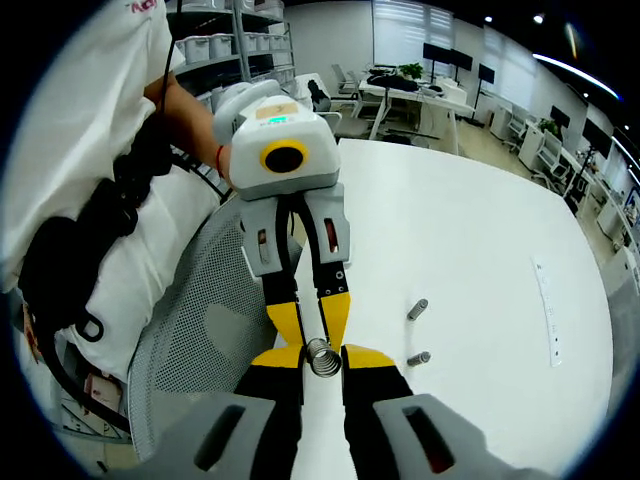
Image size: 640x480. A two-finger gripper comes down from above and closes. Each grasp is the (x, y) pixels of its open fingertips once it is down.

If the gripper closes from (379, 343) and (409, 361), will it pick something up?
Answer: No

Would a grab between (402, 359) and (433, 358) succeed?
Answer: Yes

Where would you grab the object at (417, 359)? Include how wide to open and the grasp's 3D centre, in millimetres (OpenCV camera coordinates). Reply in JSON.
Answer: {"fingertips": [[414, 348], [421, 371]], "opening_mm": 36, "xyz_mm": [129, 155, 241]}

